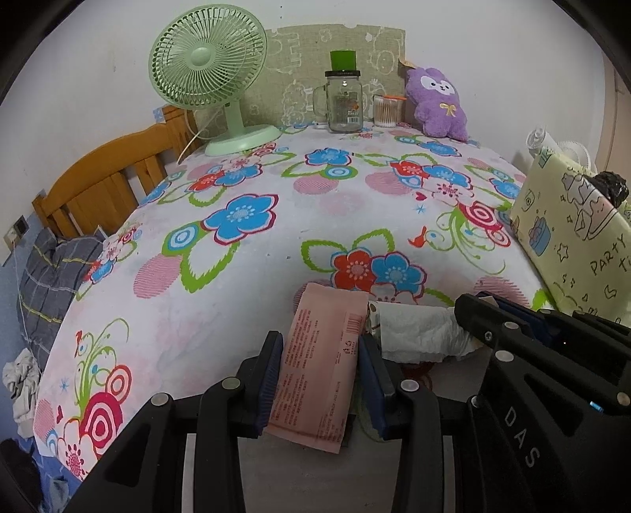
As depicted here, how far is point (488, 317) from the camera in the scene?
95mm

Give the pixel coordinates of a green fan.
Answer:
(209,75)

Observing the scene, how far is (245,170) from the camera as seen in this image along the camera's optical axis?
1.101 ft

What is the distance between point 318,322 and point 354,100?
0.463 metres

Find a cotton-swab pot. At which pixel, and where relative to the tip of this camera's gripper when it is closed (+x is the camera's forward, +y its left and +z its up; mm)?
(387,111), offset (324, -161, 418)

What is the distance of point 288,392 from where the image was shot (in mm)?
104

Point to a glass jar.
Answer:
(345,103)

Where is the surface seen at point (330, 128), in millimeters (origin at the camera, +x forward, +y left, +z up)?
(445, -26, 310)

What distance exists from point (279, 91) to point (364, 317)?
0.607 metres

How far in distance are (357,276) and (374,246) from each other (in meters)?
0.036

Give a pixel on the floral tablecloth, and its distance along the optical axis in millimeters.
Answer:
(245,276), 181 millimeters

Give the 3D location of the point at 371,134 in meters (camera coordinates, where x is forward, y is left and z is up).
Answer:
(0.432, -0.111, 0.292)

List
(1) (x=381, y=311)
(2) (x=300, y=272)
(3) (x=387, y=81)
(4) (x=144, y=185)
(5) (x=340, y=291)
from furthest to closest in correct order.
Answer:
(4) (x=144, y=185), (3) (x=387, y=81), (2) (x=300, y=272), (5) (x=340, y=291), (1) (x=381, y=311)

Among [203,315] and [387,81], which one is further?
[387,81]

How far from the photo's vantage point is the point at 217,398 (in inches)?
2.63

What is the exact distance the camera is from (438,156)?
1.115ft

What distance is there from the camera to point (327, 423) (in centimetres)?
9.5

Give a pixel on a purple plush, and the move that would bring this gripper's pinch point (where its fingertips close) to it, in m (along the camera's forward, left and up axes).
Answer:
(438, 105), offset (0.261, -0.267, 0.414)

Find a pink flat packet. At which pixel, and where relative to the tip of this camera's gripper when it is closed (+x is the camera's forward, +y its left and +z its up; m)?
[327,316], offset (0.001, -0.006, 0.013)

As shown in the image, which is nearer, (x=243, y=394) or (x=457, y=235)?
(x=243, y=394)

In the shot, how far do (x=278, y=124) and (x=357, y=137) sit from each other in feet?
0.828

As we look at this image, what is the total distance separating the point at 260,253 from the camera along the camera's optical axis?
0.645ft

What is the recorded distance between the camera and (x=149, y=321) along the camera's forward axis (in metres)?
0.156
